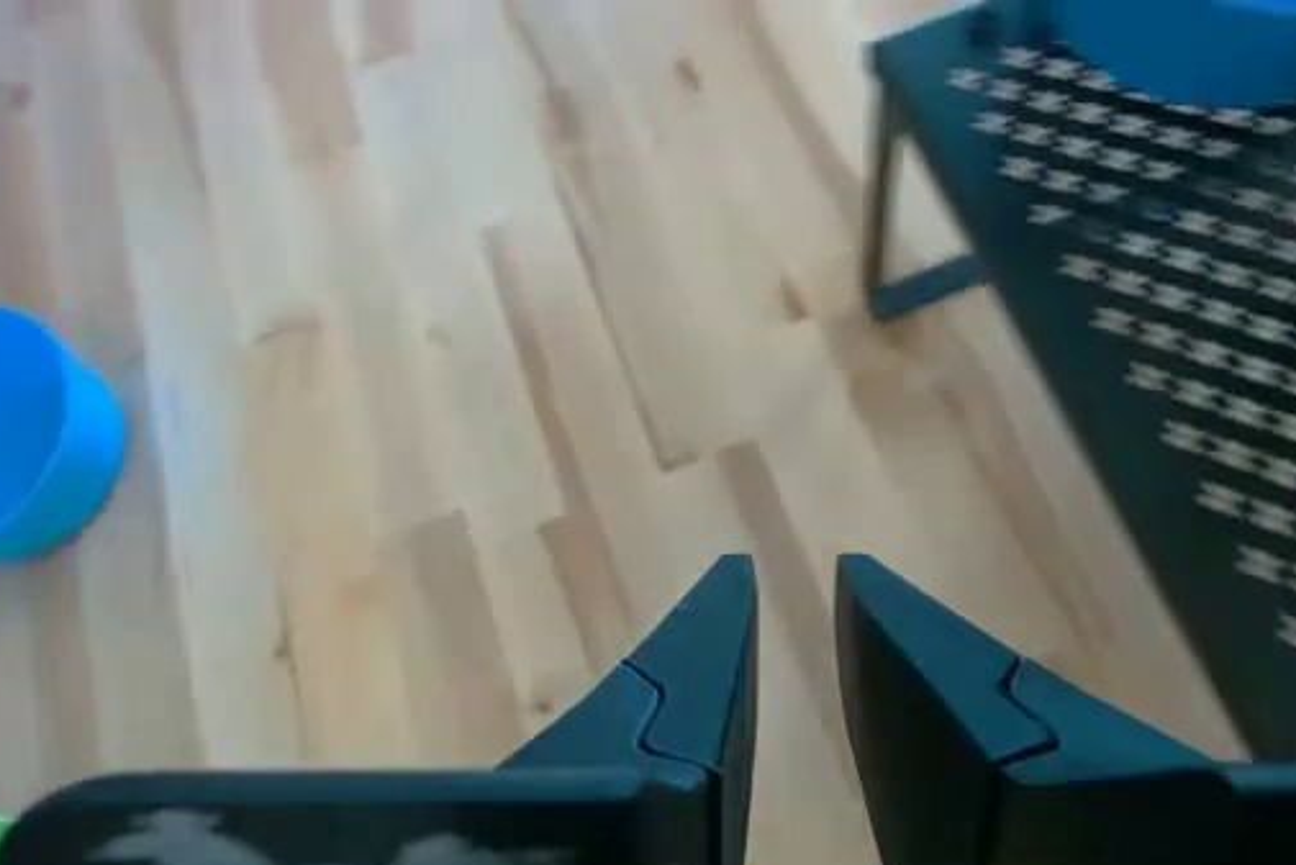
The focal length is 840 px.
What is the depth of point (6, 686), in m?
0.365
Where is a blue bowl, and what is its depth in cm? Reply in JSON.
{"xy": [24, 424], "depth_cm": 40.1}
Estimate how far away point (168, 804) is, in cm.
3.4
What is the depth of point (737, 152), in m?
0.410
